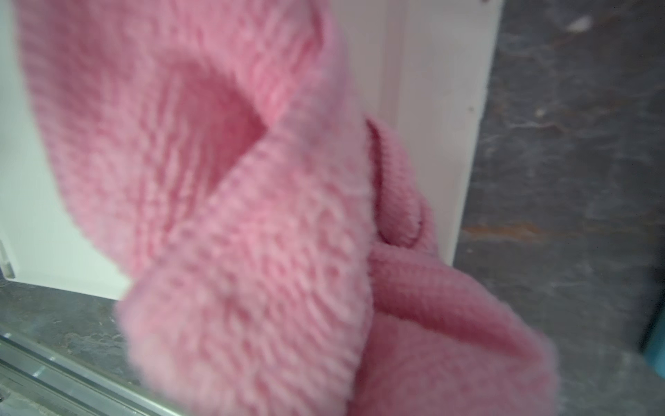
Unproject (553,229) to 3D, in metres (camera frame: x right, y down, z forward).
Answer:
(0.076, 0.008, 0.078)

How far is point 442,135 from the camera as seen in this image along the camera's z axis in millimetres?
78

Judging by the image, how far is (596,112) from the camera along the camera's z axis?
6.8cm

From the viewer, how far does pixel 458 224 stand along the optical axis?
85mm

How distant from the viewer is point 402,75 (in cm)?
7.6

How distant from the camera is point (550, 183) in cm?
7.5

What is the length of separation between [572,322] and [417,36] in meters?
0.11

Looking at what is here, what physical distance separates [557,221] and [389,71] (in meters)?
0.07

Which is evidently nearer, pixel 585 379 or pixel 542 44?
pixel 542 44

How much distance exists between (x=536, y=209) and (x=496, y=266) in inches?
0.88

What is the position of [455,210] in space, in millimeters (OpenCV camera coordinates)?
(46, 2, 84)

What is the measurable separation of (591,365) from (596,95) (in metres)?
0.09

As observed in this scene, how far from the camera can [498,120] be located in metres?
0.07

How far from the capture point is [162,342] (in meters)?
0.06

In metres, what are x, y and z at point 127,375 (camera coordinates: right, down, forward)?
(-0.136, 0.108, 0.157)

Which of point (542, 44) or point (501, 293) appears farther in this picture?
point (501, 293)

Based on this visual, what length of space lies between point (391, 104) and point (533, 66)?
0.134ft

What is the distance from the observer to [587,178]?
0.237 ft

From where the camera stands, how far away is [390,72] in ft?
0.25

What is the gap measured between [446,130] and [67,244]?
0.670 ft
